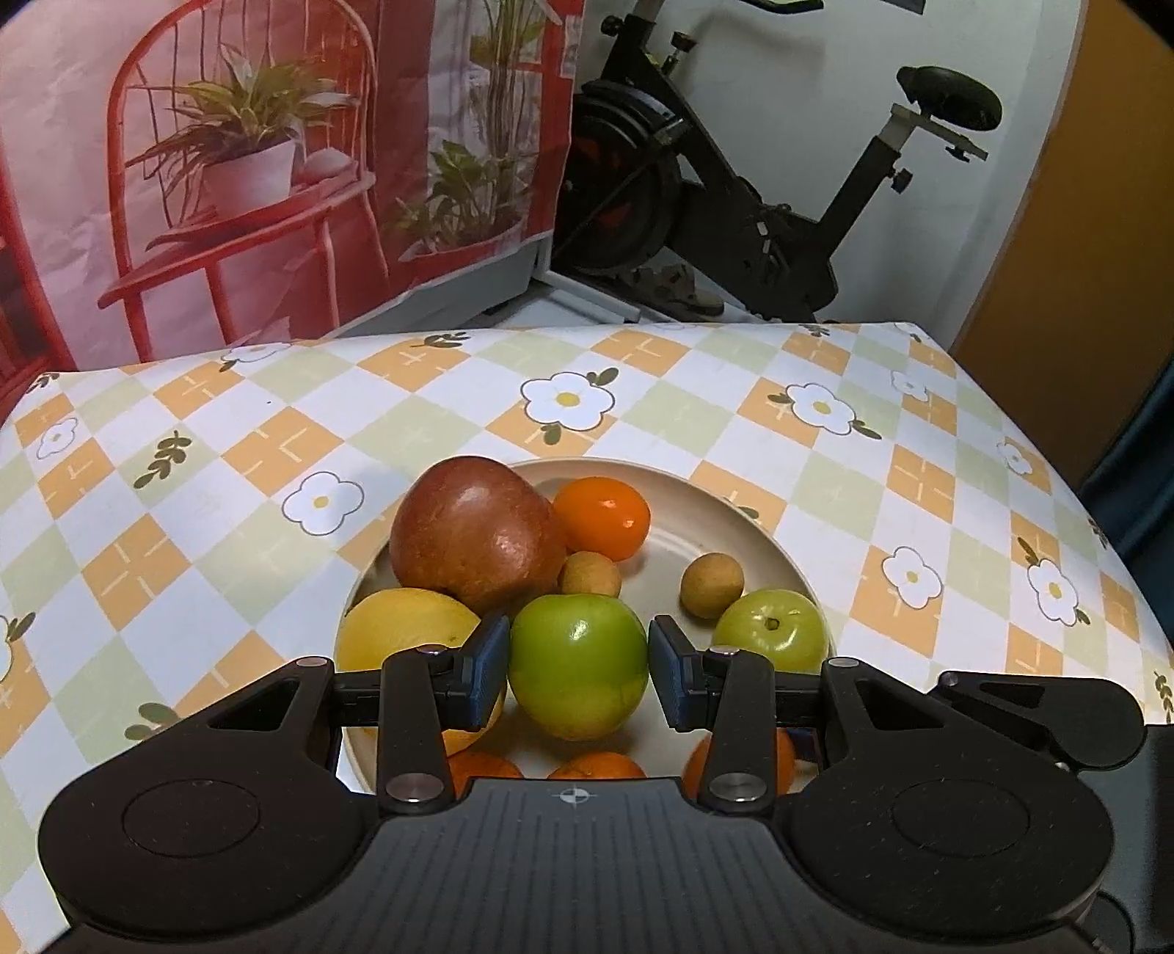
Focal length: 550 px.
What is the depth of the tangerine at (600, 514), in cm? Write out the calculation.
Real span: about 3.4 cm
Edges: (592, 552), (609, 477)
Apparent span = sqrt((609 - 592)^2 + (552 - 477)^2) = 77 px
Distance from the camera = focal length * real span / apparent span = 550 * 3.4 / 77 = 24.3 cm
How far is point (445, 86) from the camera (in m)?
0.696
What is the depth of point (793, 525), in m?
0.282
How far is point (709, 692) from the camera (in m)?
0.103
